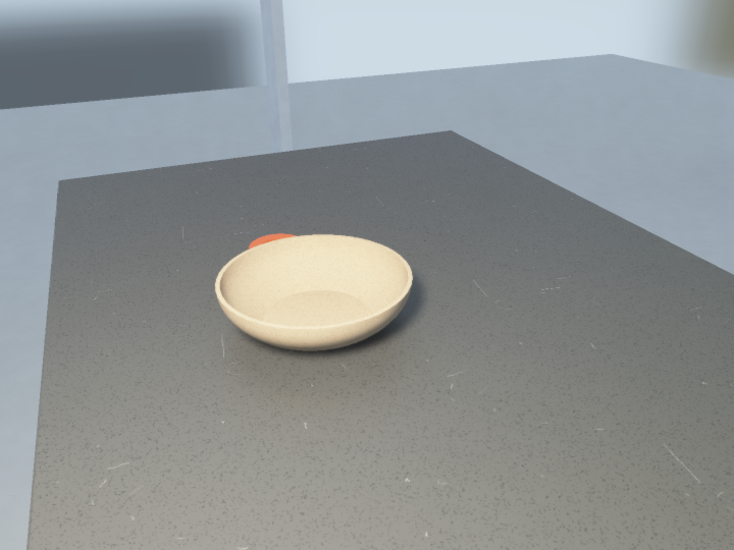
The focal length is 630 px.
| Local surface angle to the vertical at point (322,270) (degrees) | 48 |
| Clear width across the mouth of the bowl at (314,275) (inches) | 6.0 |
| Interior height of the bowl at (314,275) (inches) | 1.6 |
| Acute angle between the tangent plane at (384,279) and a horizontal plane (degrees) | 49 |
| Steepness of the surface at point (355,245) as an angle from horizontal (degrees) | 79 |
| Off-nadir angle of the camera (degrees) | 62 |
